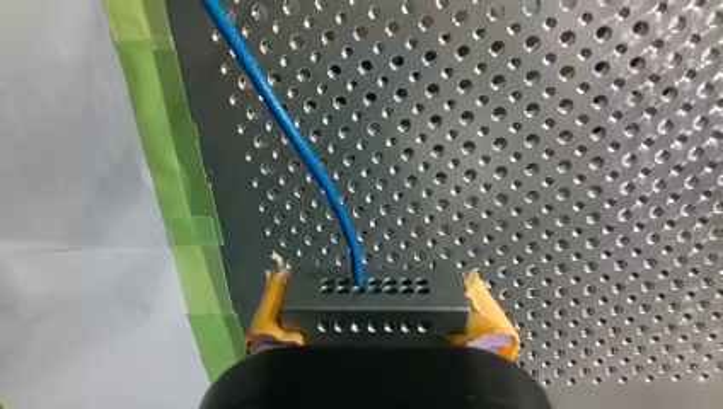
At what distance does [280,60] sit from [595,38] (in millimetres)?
190

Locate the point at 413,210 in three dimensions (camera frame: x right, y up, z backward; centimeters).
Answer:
(3.6, 0.6, -36.9)

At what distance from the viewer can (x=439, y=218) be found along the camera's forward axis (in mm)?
367

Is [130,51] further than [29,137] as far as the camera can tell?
No

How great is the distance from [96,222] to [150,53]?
0.152 m

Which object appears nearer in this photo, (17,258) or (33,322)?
(17,258)

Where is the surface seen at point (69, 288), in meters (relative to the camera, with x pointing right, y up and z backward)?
(-0.256, -0.061, -0.449)

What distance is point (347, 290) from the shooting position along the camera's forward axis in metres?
0.119

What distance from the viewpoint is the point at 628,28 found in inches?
11.69

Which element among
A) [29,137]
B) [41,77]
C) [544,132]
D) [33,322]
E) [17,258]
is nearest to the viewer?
[544,132]

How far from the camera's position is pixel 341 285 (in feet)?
0.396

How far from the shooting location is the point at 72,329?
18.50 inches

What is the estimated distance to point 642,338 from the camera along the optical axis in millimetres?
395

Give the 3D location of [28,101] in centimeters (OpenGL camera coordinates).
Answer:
(-24.1, 8.4, -36.9)

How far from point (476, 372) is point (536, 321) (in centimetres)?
34.7

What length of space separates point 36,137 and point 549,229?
1.247 feet

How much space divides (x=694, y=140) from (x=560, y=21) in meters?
0.116

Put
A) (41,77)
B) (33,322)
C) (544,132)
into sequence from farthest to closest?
(33,322)
(41,77)
(544,132)

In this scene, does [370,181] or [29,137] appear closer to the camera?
[370,181]

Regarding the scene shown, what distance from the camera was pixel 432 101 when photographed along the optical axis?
32.9 cm

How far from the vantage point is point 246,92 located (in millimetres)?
340

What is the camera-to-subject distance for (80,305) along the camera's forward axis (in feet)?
1.490

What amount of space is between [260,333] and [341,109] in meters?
0.245
